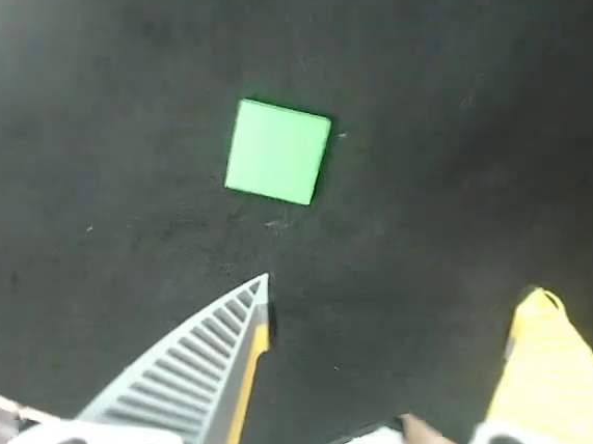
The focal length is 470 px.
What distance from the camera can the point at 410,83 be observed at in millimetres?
178

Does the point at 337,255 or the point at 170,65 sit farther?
the point at 337,255

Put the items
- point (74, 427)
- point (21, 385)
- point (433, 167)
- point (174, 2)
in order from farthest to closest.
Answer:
point (21, 385)
point (433, 167)
point (174, 2)
point (74, 427)

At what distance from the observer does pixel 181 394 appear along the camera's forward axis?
3.41 inches

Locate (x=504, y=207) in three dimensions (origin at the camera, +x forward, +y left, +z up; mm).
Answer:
(197, -86, 6)

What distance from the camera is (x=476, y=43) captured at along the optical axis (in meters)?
0.172

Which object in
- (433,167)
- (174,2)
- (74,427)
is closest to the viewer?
(74,427)

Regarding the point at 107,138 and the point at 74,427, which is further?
the point at 107,138

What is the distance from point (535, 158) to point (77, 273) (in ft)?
0.654

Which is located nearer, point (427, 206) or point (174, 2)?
point (174, 2)

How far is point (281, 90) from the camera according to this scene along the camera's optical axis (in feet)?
0.584

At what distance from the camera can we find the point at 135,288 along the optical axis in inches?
8.42

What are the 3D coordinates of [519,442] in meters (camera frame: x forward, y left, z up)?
(0.072, -0.034, -0.033)

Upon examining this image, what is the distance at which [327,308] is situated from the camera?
0.712 ft

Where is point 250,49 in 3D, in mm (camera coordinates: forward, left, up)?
(173, 17, 63)

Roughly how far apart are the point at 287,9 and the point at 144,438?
14.6cm

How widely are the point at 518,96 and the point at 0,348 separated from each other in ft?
0.839

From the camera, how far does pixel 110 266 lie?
209 mm

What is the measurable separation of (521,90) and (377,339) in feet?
0.407

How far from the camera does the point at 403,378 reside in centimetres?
23.2

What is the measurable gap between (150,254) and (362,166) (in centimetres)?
9.9

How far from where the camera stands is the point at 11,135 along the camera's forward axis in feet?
0.606

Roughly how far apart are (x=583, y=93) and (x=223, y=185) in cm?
14.3
